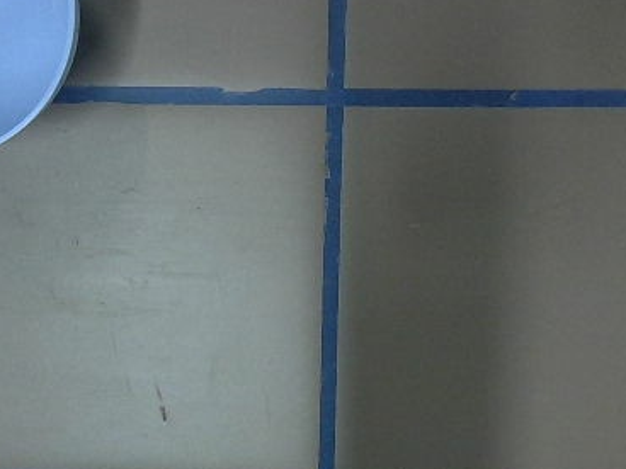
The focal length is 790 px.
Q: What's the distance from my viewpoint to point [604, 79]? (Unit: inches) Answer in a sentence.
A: From the lens, point [604, 79] is about 17.9 inches away.
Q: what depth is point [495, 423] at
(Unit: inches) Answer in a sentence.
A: The z-distance from the camera to point [495, 423] is 19.1 inches.
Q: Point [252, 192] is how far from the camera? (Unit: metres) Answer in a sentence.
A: Point [252, 192] lies at roughly 0.461 metres from the camera.
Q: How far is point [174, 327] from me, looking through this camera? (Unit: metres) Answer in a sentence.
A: Seen from the camera, point [174, 327] lies at a depth of 0.472 metres.
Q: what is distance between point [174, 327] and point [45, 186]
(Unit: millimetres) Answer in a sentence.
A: The straight-line distance between point [174, 327] and point [45, 186] is 112 millimetres.
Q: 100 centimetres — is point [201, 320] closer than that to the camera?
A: Yes
